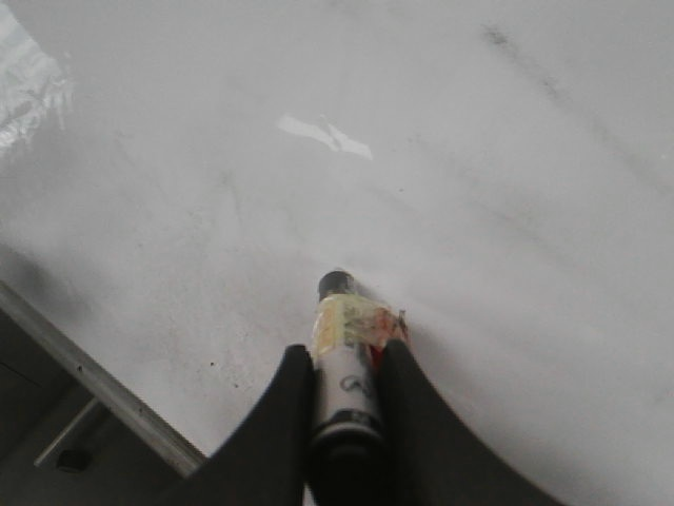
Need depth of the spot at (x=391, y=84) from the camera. The spot at (x=391, y=84) is at a depth of 205 millimetres.
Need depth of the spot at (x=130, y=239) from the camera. The spot at (x=130, y=239) is at a depth of 305 millimetres.
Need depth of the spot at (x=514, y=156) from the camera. The spot at (x=514, y=156) is at a depth of 184 millimetres.
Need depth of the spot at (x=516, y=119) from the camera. The spot at (x=516, y=119) is at a depth of 182 millimetres.
